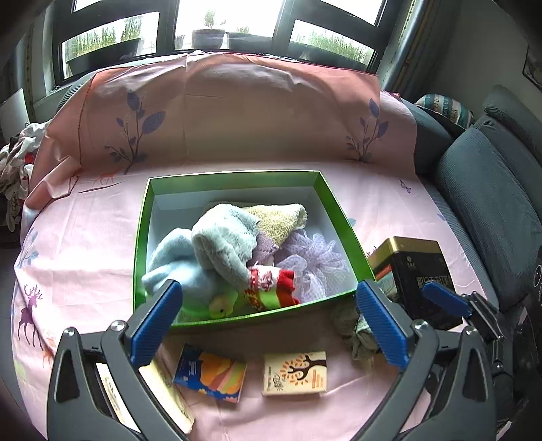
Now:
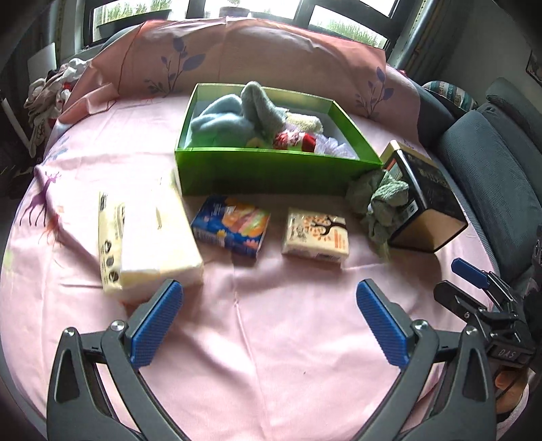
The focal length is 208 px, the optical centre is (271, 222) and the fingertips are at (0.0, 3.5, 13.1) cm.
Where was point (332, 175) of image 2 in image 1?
[313, 307]
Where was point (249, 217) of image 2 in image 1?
[226, 375]
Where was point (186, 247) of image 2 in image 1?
[172, 414]
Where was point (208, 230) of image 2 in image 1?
[190, 387]
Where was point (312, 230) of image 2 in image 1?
[289, 377]
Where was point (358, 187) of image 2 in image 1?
[344, 312]
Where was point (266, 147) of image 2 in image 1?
[233, 302]
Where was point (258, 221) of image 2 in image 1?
[235, 378]
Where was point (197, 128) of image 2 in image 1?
[151, 290]
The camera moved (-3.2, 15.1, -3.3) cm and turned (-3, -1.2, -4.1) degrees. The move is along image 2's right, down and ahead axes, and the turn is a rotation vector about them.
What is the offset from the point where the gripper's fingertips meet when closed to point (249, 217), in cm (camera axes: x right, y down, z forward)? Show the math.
Match in image 1: (226, 375)
Lens distortion: too large to triangulate
Depth by eye ≈ 21.1 cm
Right of the camera = (x − centre x) × depth ÷ focal length = (249 − 271) × 21.1 ÷ 208 = -2.2 cm
Down from the camera = (y − centre y) × depth ÷ focal length = (217 − 222) × 21.1 ÷ 208 = -0.5 cm
Offset = (right, down, depth) − fingertips = (-2.2, -0.5, 21.1) − (0.0, 3.5, 13.1) = (-2.2, -4.0, 8.0) cm
Between the fingers? no
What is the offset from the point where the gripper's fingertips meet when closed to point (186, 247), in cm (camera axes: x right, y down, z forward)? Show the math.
Match in image 1: (172, 414)
Lens distortion: too large to triangulate
Depth by eye ≈ 15.6 cm
Right of the camera ≈ -6.9 cm
Down from the camera ≈ 2.1 cm
Offset = (right, down, depth) − fingertips = (-6.9, 2.1, 15.6) − (0.0, 3.5, 13.1) = (-6.9, -1.4, 2.5) cm
Between the fingers? no
